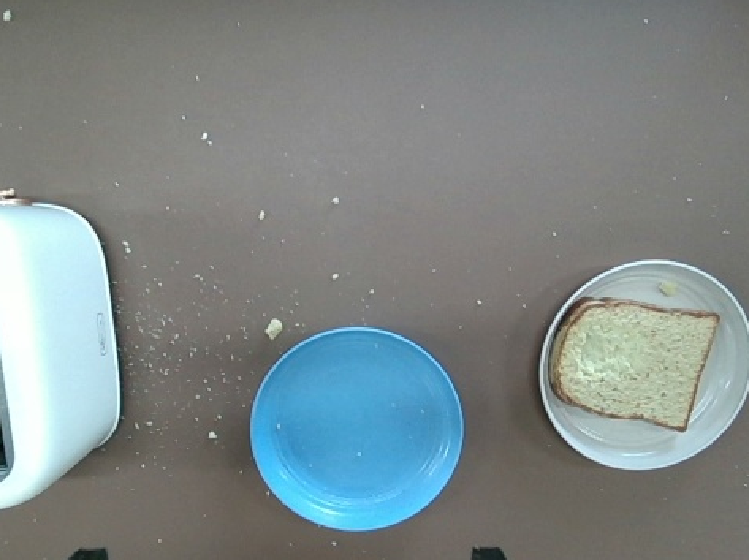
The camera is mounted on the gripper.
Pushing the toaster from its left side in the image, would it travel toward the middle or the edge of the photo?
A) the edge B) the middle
B)

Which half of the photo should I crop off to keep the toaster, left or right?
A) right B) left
A)

